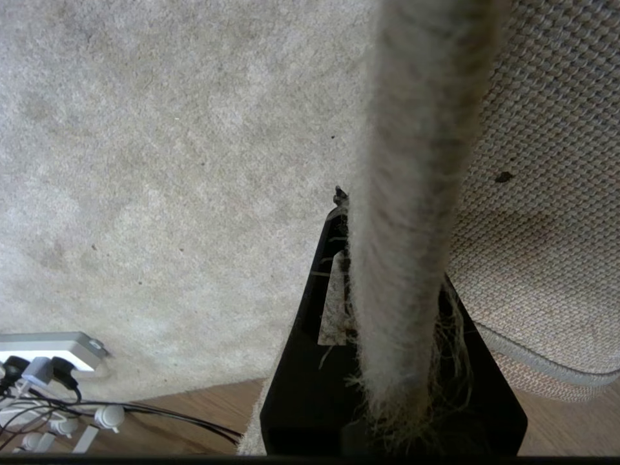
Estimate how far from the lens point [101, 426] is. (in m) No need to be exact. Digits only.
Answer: 0.78
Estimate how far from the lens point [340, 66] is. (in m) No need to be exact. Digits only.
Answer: 0.24
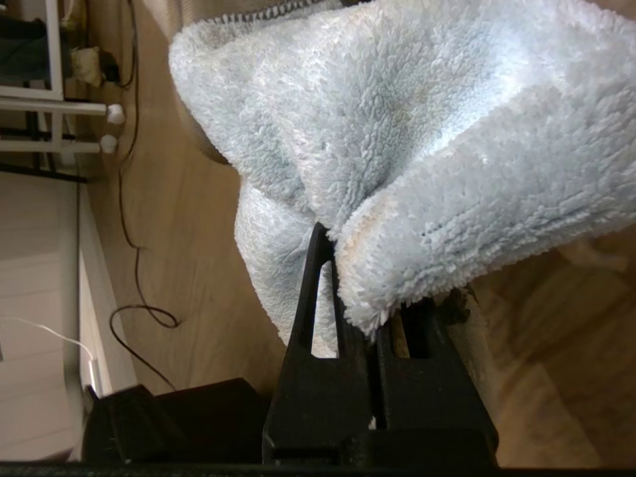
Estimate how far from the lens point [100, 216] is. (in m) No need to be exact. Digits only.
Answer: 1.51
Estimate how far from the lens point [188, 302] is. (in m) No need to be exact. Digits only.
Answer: 0.82
